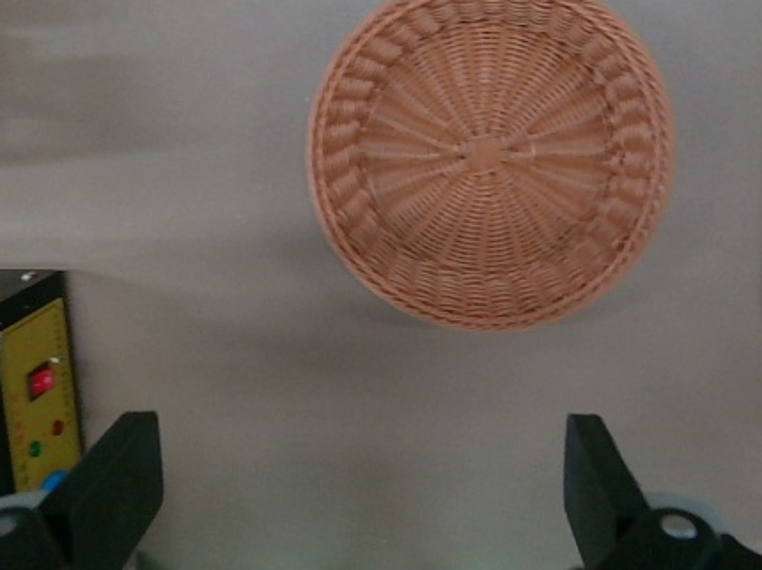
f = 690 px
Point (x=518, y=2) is 0.041 m above the table.
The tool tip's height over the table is 0.454 m.
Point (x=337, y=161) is 0.037 m above the table.
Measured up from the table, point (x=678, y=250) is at 0.000 m.
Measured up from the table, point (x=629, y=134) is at 0.030 m.
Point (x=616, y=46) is 0.051 m above the table.
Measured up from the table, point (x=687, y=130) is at 0.000 m.
